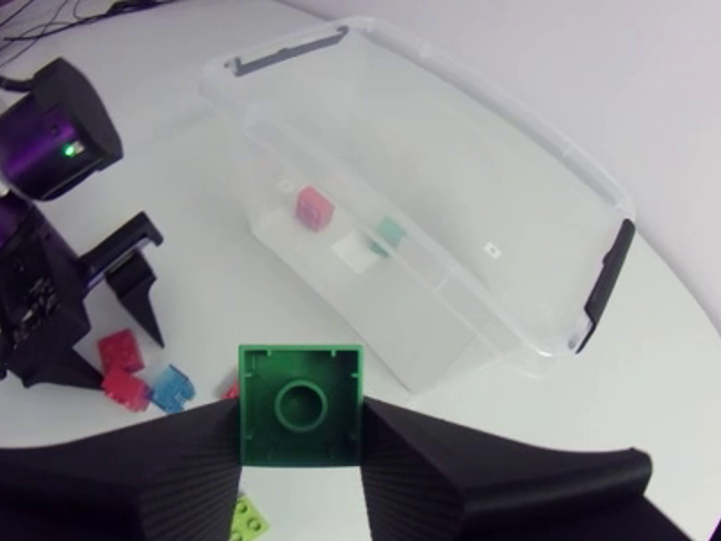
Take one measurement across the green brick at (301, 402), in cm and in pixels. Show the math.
Real size ≈ 3.2 cm
Edges: (301, 346), (301, 467)
Size in pixels = 467 - 346 = 121 px
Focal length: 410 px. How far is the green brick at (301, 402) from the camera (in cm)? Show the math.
Depth = focal length · real size / size in pixels = 410 · 3.2 / 121 = 10.8 cm
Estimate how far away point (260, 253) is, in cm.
37.9
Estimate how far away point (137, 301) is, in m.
0.263
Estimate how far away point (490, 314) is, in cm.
16.6
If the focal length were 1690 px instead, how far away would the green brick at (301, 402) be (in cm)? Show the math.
Depth = focal length · real size / size in pixels = 1690 · 3.2 / 121 = 44.7 cm
